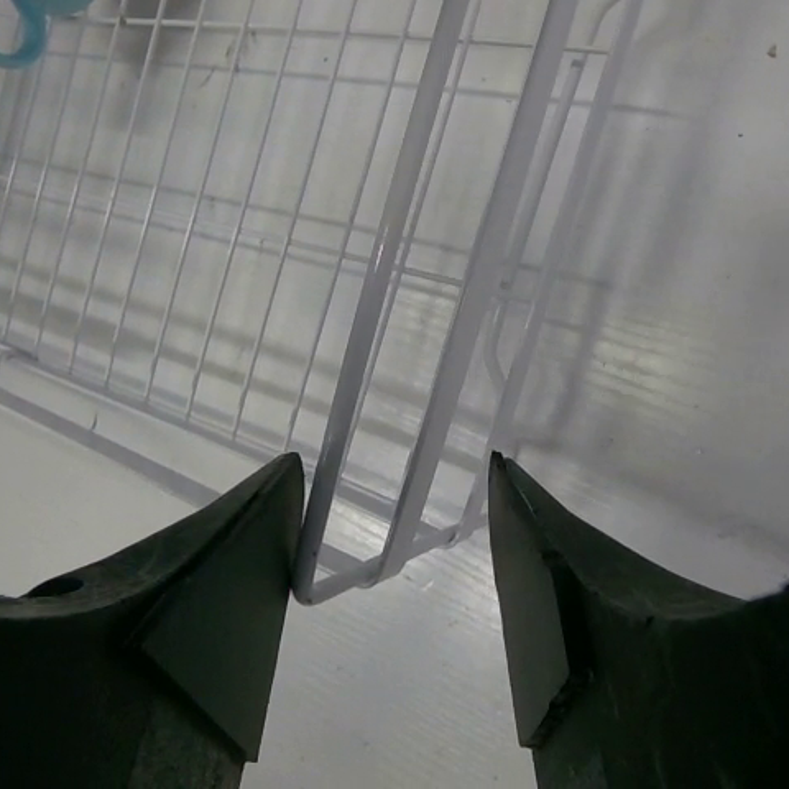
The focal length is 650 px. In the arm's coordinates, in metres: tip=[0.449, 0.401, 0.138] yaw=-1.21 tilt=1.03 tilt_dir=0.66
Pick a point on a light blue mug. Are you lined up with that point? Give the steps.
Light blue mug: at (35, 36)
Going straight down, the gripper lands at: (534, 461)
Offset right in the image ≈ -0.226 m
Offset up in the image ≈ 0.203 m
Image right, in the arm's axes = (cos(yaw), sin(yaw)) = (cos(-1.21), sin(-1.21)) = (0.353, -0.936)
Image up, in the arm's axes = (-sin(yaw), cos(yaw)) = (0.936, 0.353)
Move = offset right × image right + offset up × image up = -0.226 × (0.353, -0.936) + 0.203 × (0.936, 0.353) = (0.110, 0.283) m
Goal = tip + move = (0.449, 0.401) + (0.110, 0.283) = (0.559, 0.684) m
Length of the move = √(0.110² + 0.283²) = 0.304 m
Lined up (within 0.02 m)? 0.304 ≥ 0.02, so no
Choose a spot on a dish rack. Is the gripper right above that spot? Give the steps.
Dish rack: at (262, 229)
Going straight down, the gripper lands at: (534, 461)
Offset right in the image ≈ -0.133 m
Offset up in the image ≈ 0.111 m
Image right, in the arm's axes = (cos(yaw), sin(yaw)) = (cos(-1.21), sin(-1.21)) = (0.353, -0.936)
Image up, in the arm's axes = (-sin(yaw), cos(yaw)) = (0.936, 0.353)
Move = offset right × image right + offset up × image up = -0.133 × (0.353, -0.936) + 0.111 × (0.936, 0.353) = (0.057, 0.164) m
Goal = tip + move = (0.449, 0.401) + (0.057, 0.164) = (0.506, 0.565) m
Length of the move = √(0.057² + 0.164²) = 0.174 m
Lined up (within 0.02 m)? 0.174 ≥ 0.02, so no
